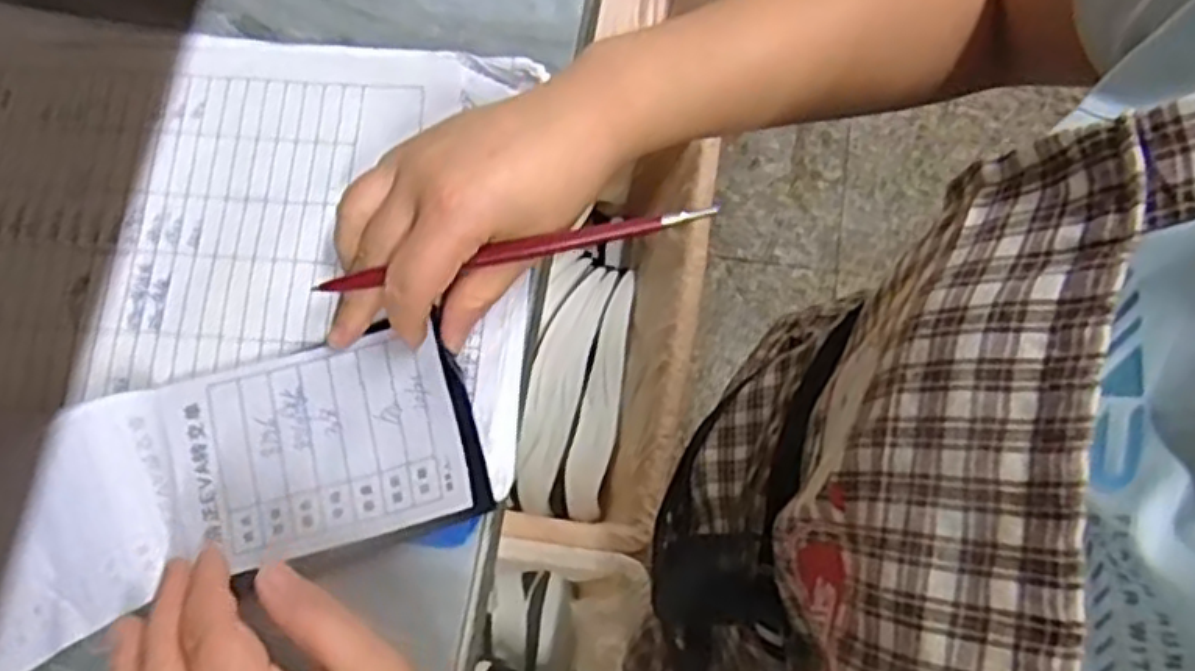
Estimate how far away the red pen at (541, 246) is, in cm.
37.0
